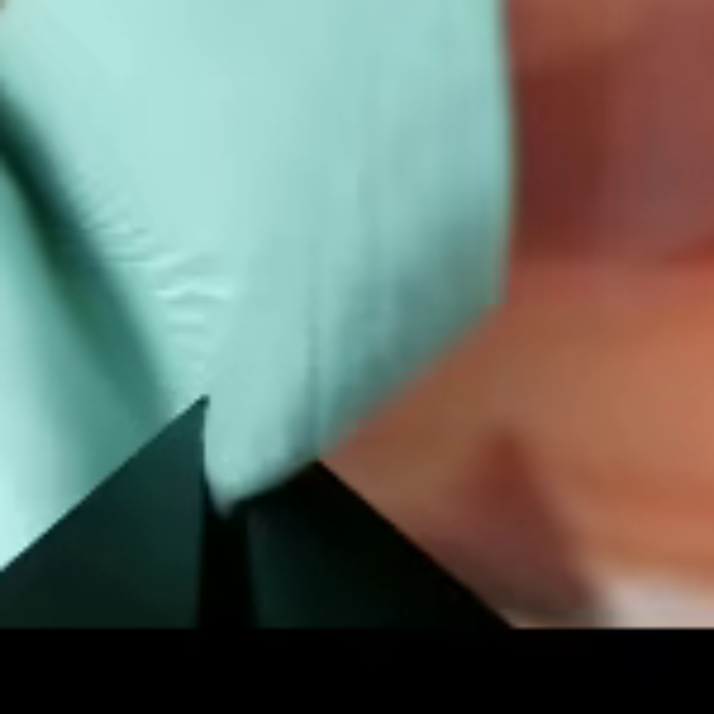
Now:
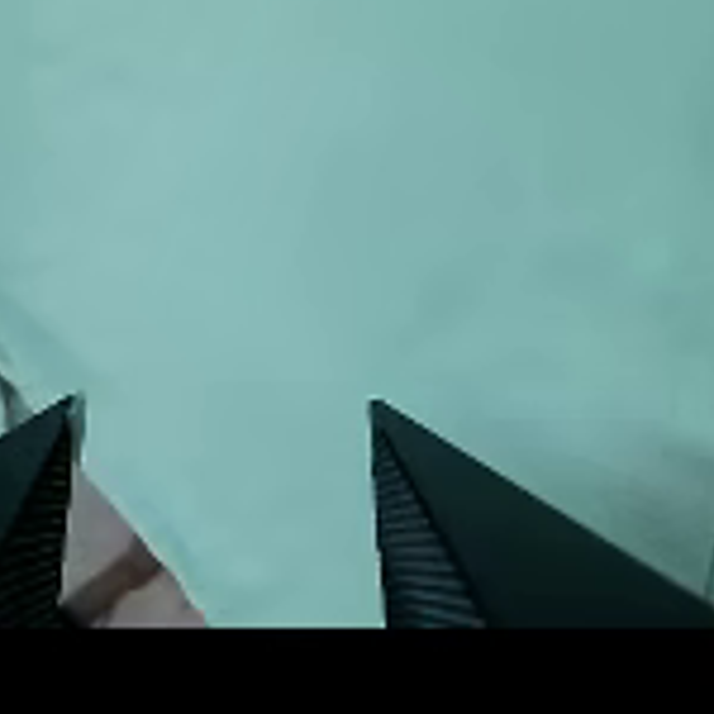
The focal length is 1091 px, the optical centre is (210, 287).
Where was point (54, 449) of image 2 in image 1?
on the gripper
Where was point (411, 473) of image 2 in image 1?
on the gripper
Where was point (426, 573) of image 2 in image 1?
on the gripper
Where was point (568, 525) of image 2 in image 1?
on the gripper
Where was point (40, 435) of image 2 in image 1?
on the gripper
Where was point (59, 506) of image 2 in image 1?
on the gripper
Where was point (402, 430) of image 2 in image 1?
on the gripper
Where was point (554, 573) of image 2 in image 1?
on the gripper
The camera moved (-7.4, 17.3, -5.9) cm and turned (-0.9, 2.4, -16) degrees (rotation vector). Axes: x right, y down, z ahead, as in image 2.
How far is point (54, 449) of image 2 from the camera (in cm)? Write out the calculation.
In image 1: it moves with the camera, so can't triangulate
Estimated depth: about 14.7 cm
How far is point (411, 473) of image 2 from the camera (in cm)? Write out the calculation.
In image 1: it moves with the camera, so can't triangulate
Estimated depth: about 13.9 cm
